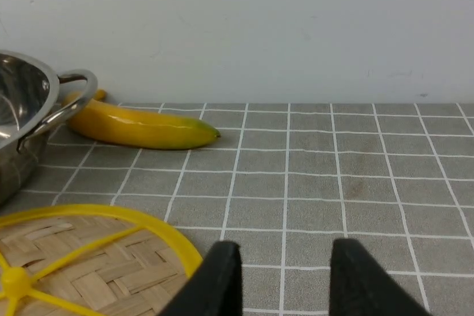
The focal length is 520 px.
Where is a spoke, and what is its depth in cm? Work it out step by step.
Location: (94, 244)
Edges: (33, 276), (131, 228)
Size in the image = √((131 − 33)² + (276 − 228)²) = 109 px
Actual size ≈ 7.6 cm
Distance from the camera = focal length × actual size / size in the image = 520 × 7.6 / 109 = 36.3 cm
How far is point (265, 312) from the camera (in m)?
0.338
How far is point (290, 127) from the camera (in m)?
0.547
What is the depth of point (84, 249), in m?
0.337
